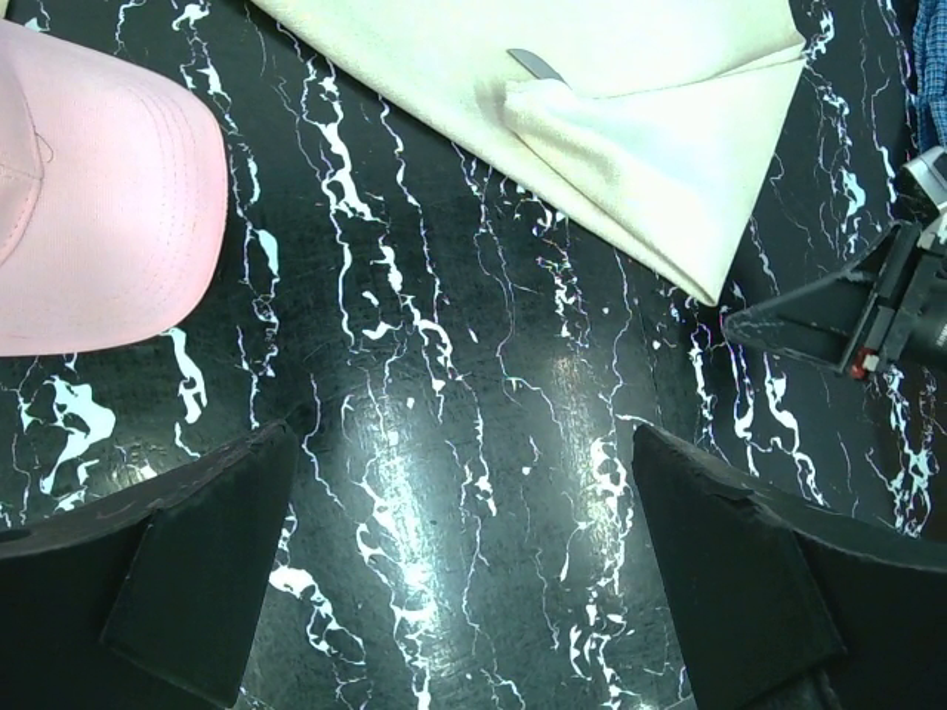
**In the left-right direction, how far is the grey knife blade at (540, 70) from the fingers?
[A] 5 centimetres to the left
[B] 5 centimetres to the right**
B

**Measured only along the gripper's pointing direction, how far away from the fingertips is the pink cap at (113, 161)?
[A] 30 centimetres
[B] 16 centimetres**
B

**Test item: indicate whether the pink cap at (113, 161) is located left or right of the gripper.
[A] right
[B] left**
B

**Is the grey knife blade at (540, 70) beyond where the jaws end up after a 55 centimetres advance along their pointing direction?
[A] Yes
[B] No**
B

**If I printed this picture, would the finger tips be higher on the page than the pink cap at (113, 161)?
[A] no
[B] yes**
A

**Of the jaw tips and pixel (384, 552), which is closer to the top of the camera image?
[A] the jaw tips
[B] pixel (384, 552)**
A

